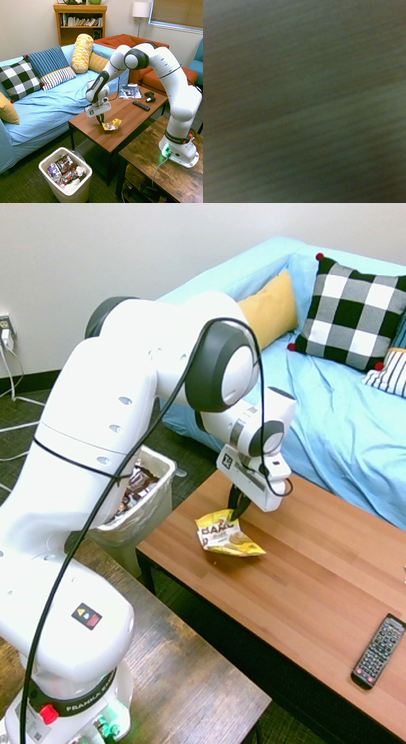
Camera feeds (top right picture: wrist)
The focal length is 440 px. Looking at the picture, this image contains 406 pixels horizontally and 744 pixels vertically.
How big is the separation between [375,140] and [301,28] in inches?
1.56

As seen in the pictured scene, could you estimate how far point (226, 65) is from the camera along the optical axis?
0.416 feet

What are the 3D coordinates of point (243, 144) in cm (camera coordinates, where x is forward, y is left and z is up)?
(13.4, 1.8, -1.3)

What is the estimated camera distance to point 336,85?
0.420 feet

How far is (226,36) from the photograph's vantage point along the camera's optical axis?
12.4 centimetres

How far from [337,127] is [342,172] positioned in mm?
15

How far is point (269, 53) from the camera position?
12.6 centimetres

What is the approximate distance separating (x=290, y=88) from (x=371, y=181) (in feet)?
0.126

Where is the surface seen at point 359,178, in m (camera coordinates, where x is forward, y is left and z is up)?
(0.136, -0.017, -0.024)

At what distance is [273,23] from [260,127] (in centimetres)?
3.1

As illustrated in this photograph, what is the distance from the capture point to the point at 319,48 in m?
0.125

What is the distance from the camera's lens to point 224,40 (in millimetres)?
125

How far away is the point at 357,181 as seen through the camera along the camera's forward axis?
0.447ft

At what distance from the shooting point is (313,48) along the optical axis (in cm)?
12.5

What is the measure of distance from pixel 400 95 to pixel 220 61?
52 mm

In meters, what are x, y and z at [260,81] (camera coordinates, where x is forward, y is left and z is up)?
(0.128, 0.013, 0.006)

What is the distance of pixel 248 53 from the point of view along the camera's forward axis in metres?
0.126
